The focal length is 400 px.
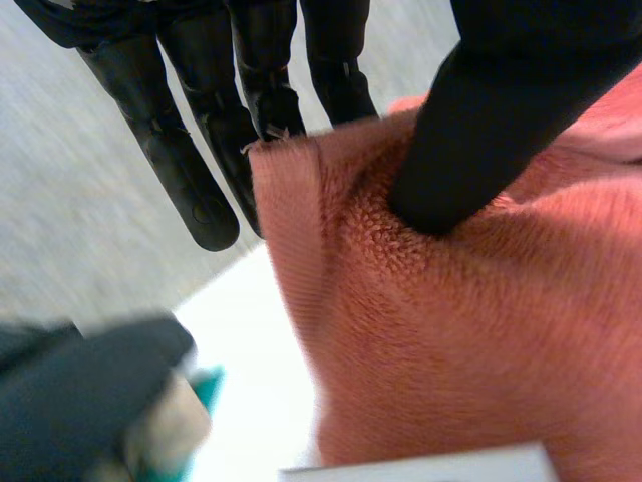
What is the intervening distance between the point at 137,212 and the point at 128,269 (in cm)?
8.6

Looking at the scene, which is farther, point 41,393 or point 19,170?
point 19,170

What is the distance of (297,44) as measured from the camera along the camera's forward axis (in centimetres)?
70.3

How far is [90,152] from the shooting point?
1.817ft

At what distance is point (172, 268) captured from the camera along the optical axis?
614mm

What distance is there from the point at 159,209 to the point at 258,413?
0.424 metres

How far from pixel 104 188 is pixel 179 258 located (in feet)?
0.480

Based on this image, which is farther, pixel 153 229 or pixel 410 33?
pixel 410 33

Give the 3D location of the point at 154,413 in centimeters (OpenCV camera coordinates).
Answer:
(-10.8, 10.9, 25.4)

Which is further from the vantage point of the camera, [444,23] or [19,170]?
[444,23]

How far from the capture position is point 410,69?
2.741 feet

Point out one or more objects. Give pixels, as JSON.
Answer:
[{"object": "towel", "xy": [451, 340]}]

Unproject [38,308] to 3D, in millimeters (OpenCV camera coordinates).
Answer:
(-385, 87, 531)

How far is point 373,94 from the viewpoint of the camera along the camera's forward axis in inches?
31.13

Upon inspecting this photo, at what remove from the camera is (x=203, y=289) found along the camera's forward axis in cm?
63.8

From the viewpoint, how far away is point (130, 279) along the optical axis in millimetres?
586

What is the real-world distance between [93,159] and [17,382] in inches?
16.78

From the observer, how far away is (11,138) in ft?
1.673
